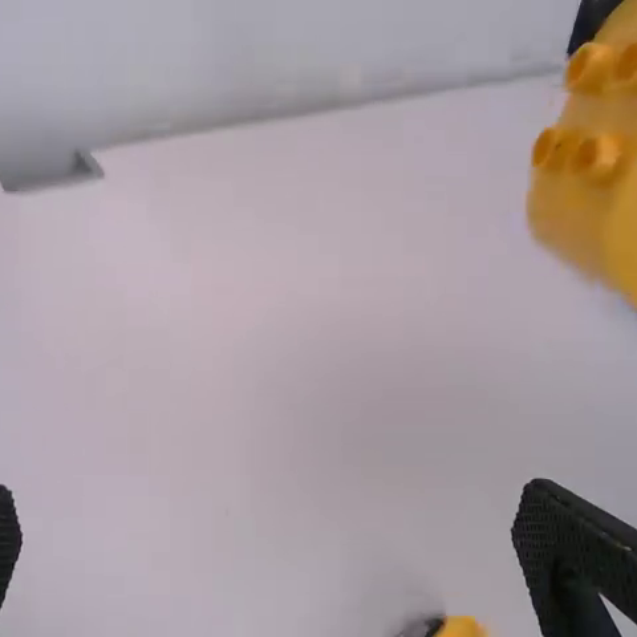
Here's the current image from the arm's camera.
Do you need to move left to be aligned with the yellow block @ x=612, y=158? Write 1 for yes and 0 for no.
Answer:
0
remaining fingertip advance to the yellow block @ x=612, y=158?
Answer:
1.2 inches
